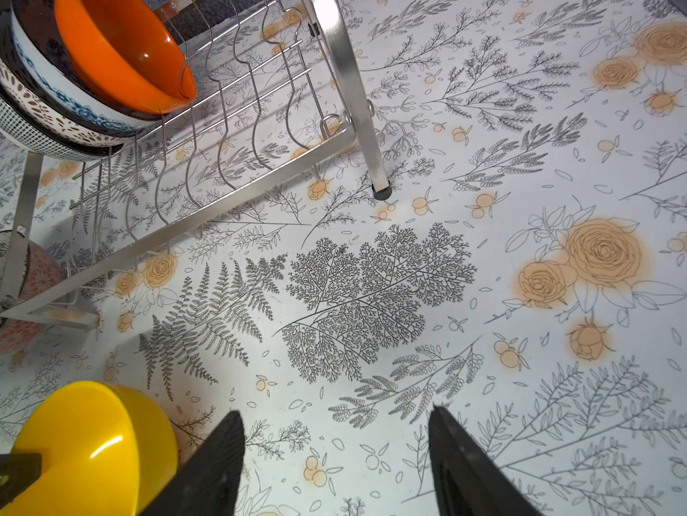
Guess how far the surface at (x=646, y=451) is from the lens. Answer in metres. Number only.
0.157

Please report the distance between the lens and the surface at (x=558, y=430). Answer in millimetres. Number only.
169

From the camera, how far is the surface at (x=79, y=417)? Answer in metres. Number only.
0.193

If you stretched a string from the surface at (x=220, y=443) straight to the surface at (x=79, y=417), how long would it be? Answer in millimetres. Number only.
200

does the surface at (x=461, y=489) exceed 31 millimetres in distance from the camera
yep

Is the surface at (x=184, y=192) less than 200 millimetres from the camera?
nope

